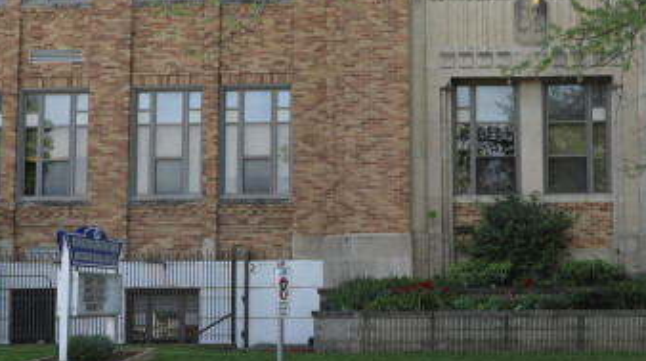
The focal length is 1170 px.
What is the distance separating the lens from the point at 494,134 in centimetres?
2098

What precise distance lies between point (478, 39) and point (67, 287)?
8.78 meters

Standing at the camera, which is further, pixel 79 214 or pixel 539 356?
pixel 79 214

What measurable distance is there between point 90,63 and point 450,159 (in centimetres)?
706

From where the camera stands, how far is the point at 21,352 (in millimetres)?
17797

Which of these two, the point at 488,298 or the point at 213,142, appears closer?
the point at 488,298

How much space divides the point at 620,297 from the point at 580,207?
3.06 meters

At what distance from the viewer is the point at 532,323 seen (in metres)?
17.2

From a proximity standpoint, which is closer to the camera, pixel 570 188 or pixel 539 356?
pixel 539 356

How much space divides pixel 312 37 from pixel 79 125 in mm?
4817

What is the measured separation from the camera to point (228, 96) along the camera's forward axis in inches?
873

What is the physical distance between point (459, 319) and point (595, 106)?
5.59 meters

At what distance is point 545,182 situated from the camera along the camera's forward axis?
2075 centimetres

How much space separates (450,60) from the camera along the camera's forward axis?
20623 millimetres

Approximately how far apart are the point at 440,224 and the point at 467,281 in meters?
1.61

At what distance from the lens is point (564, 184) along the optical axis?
20.8 meters

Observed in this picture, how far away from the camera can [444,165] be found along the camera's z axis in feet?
68.1

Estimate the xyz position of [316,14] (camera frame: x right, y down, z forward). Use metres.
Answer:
(-0.12, -3.07, 21.46)

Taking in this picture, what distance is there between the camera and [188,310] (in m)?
21.6

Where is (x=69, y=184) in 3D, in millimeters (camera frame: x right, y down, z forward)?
(-4755, 52, 22633)

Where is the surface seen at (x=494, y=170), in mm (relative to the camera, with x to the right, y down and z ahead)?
(3100, -167, 20982)
